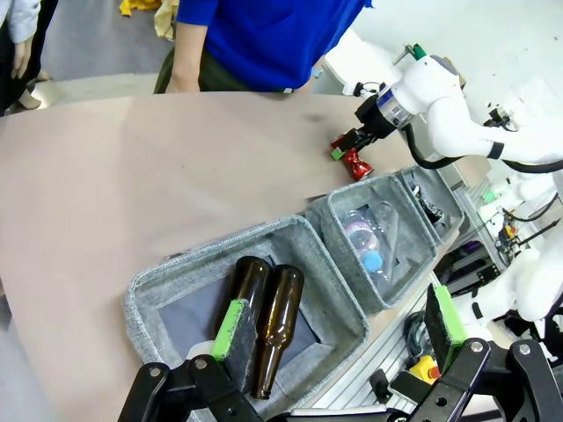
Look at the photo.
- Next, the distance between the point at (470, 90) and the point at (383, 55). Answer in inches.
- around 64.5 in
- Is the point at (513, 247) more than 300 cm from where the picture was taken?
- nope
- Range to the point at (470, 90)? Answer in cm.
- around 294.2 cm
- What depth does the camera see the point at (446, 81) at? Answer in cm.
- around 53.2 cm
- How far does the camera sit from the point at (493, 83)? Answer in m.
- around 2.724 m
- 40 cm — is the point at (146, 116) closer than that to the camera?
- nope
